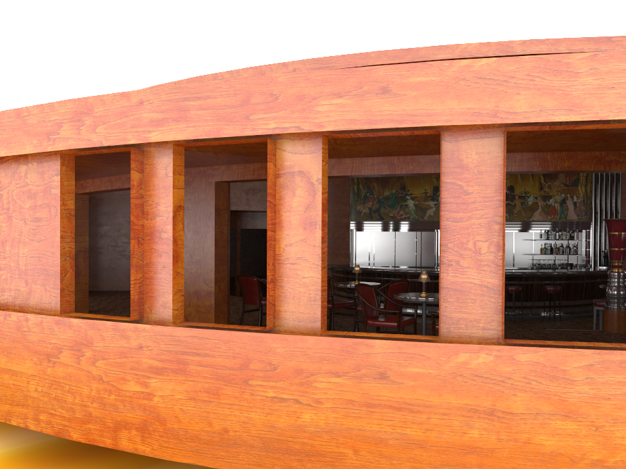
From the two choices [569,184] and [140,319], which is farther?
[569,184]

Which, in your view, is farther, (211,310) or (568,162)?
(211,310)

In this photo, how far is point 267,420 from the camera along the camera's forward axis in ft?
14.4

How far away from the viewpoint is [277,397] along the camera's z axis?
4362mm

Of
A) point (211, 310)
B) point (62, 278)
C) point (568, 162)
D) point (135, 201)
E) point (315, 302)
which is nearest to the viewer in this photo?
point (315, 302)

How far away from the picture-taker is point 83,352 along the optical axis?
5.11 m

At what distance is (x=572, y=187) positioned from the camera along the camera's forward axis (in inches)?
616

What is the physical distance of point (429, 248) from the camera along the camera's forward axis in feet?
53.1

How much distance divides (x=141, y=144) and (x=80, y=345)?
180 cm

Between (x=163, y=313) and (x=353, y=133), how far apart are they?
217 cm

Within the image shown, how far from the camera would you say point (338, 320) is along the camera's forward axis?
377 inches

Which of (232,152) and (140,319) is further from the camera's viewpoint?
(232,152)

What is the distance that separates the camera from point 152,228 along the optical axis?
5.06 m

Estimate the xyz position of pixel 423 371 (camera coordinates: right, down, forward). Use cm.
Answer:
(75, 93, 405)

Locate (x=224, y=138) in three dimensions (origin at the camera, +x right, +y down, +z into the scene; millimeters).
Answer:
(-705, -763, 4787)

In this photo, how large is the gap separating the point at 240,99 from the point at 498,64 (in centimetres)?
184

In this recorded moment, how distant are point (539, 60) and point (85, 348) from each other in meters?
4.18

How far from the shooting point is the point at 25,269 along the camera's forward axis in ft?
19.2

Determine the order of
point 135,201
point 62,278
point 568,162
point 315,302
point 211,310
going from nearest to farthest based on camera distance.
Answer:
point 315,302 → point 135,201 → point 62,278 → point 568,162 → point 211,310

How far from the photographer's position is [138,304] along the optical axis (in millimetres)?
5028

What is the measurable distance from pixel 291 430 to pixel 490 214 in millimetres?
2095

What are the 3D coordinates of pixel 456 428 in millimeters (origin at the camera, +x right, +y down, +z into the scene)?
(966, 1306, 3994)

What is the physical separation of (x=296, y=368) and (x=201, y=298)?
3.85 m
